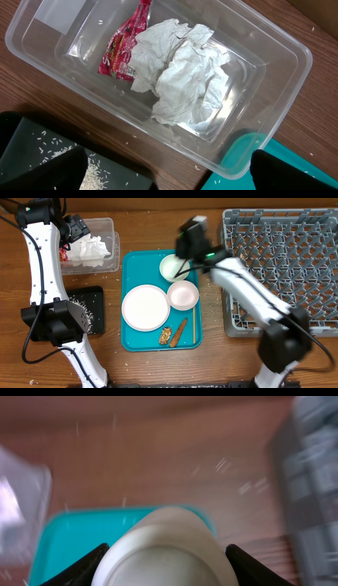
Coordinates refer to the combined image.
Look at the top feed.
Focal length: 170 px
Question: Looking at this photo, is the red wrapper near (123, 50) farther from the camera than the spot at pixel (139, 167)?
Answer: no

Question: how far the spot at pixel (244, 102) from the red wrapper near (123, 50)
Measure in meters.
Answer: 0.230 meters

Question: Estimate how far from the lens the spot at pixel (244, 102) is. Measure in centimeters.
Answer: Looks like 31.1 centimeters.

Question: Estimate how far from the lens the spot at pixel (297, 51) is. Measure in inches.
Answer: The camera is 8.3 inches from the spot at pixel (297, 51).

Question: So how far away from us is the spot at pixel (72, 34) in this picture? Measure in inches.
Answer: 10.8 inches, roughly.

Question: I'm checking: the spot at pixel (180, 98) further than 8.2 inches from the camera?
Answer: yes

